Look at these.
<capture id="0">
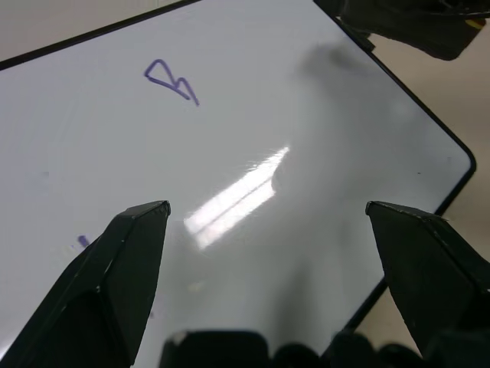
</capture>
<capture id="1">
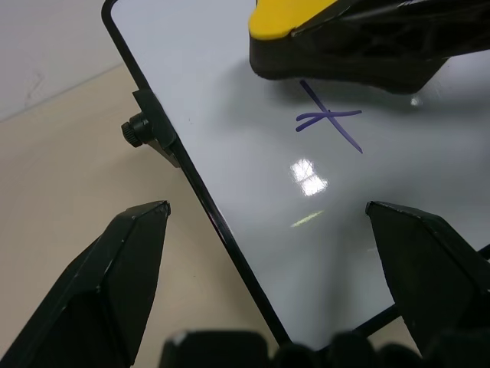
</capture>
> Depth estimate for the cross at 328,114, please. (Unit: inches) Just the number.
5
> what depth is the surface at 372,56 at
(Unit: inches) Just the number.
4
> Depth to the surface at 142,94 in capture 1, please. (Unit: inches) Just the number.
6
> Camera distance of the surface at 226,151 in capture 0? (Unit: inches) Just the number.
6
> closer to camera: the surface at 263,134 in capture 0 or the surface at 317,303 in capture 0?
surface at 317,303 in capture 0
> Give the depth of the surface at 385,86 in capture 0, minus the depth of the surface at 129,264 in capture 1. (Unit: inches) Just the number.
5
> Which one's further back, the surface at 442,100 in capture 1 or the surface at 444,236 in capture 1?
surface at 442,100 in capture 1
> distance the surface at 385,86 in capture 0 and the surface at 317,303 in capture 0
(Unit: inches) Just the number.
6
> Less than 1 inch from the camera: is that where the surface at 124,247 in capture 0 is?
No
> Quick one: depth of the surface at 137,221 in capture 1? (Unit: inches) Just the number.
3
